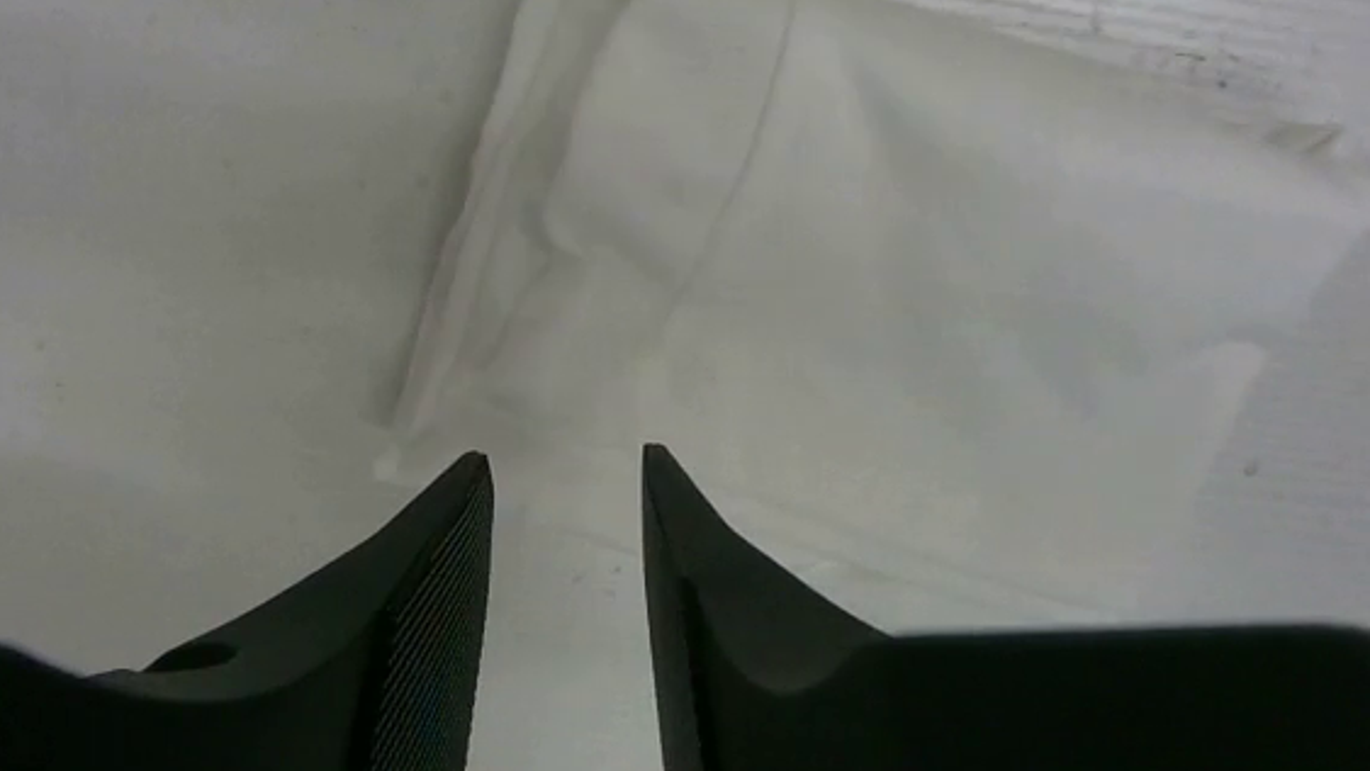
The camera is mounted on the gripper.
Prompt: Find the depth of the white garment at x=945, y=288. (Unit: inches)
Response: About 8.3 in from the camera.

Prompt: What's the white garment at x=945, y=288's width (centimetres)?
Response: Maybe 12.1 cm.

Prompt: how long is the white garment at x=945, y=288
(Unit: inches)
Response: 7.0 in, roughly.

